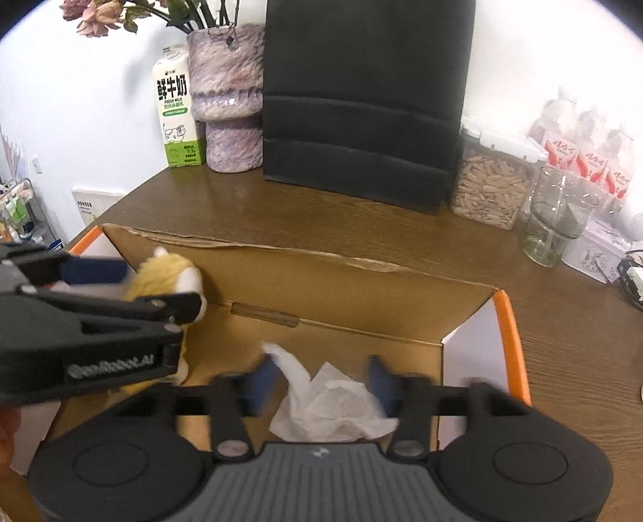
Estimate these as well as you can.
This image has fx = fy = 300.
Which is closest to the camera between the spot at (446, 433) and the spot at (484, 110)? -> the spot at (446, 433)
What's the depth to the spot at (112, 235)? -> 21.9 centimetres
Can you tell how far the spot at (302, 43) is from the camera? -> 26.9 centimetres
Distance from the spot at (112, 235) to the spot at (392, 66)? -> 33.6 centimetres
